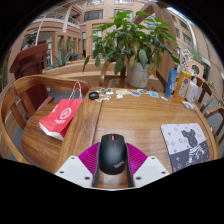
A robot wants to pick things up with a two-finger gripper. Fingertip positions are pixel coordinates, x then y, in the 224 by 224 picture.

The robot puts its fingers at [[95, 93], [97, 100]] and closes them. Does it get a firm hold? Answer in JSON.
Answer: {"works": true}

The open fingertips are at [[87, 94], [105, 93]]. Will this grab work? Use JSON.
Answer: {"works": false, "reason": "misses"}

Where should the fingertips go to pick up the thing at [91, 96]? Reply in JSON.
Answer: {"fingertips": [[84, 97], [103, 95]]}

